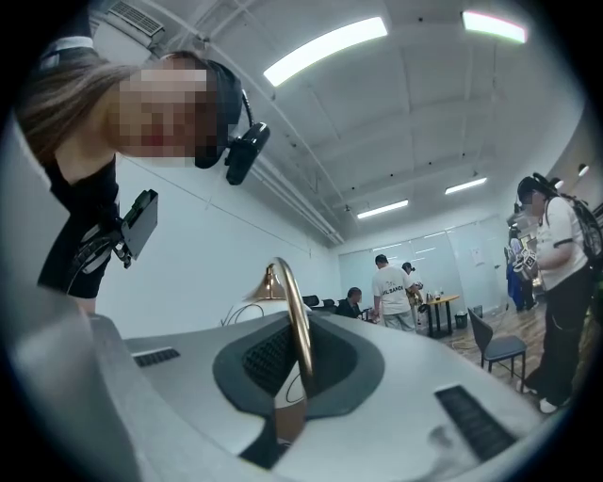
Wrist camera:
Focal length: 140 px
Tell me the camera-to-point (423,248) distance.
3.09 m.

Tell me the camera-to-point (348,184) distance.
3.38 m.

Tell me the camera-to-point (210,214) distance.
1.52 m.

